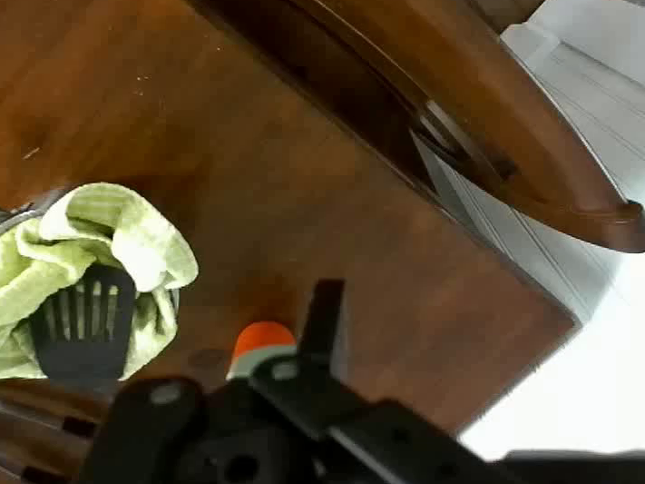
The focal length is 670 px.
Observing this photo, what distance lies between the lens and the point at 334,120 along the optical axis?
600mm

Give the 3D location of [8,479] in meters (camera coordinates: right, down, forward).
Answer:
(-0.336, 0.257, 0.773)

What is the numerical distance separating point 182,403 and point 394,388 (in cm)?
67.9

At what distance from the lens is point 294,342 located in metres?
0.70

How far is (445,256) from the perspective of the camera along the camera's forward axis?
683 millimetres

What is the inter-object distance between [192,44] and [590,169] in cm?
32.9

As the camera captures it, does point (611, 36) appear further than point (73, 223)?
Yes

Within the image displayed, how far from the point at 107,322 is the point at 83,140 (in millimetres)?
155

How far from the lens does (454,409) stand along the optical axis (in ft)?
2.60

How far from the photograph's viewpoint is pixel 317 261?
0.67 metres

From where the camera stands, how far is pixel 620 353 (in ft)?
2.37

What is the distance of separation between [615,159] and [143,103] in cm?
63.9

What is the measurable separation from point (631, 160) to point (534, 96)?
0.51 m

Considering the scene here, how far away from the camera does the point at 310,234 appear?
0.65 m

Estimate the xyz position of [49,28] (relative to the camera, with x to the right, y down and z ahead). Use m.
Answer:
(-0.209, -0.165, 0.542)

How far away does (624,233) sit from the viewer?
46.8cm

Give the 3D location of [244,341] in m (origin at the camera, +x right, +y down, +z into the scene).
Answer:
(-0.076, 0.099, 0.680)

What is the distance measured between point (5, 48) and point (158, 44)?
113mm

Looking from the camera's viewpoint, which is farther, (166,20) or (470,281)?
(470,281)

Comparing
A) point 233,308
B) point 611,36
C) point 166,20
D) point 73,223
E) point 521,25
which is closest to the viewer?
point 73,223

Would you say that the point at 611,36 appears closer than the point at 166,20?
No

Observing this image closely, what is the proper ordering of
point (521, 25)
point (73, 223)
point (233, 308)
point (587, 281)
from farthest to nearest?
point (521, 25), point (587, 281), point (233, 308), point (73, 223)

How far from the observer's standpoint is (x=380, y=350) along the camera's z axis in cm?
73.7
